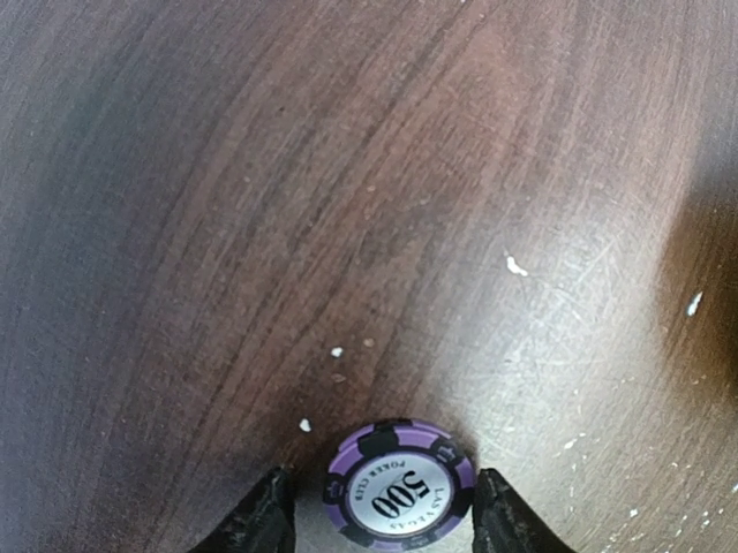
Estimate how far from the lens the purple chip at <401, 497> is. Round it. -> approx. 0.09 metres
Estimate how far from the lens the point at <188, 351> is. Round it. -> approx. 0.09 metres
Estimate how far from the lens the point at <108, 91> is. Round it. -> approx. 0.08 metres
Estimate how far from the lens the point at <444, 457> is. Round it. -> approx. 0.09 metres
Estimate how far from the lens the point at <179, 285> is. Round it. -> approx. 0.09 metres
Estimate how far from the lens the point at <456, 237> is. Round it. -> approx. 0.09 metres
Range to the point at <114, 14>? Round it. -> approx. 0.08 metres
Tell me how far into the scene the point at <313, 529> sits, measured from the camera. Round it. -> approx. 0.10 metres
